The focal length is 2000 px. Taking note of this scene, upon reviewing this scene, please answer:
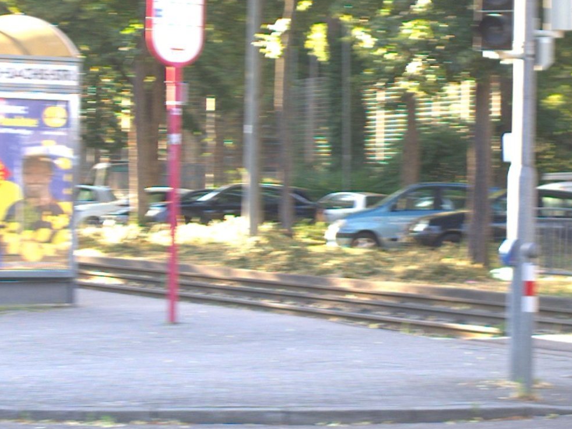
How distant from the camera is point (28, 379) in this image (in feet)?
46.1

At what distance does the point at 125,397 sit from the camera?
12.7 m

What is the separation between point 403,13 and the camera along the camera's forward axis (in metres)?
35.3

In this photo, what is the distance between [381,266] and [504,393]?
658 inches

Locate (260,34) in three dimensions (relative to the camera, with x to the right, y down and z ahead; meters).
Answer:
(-0.51, -3.58, 39.92)

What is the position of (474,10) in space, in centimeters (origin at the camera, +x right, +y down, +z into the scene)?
(285, -308, 3034)

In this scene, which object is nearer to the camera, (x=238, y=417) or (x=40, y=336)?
(x=238, y=417)

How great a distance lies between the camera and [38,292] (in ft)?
66.4

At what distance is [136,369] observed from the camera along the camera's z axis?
15072 mm

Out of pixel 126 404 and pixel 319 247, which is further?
pixel 319 247

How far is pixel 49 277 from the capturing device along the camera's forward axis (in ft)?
66.3

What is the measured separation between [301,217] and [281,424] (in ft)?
76.5

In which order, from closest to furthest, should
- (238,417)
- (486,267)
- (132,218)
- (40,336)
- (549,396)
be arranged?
(238,417)
(549,396)
(40,336)
(486,267)
(132,218)

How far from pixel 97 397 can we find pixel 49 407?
625mm

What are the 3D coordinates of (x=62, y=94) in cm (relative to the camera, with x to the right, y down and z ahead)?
(-228, -121, 2023)

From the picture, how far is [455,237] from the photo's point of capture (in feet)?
115

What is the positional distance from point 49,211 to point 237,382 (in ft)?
22.1

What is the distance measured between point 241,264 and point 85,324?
1451cm

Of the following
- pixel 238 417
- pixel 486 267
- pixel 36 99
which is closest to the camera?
pixel 238 417

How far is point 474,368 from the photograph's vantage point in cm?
1548

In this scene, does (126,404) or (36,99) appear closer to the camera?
(126,404)

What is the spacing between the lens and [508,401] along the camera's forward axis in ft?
42.0

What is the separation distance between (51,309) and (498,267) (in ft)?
35.6
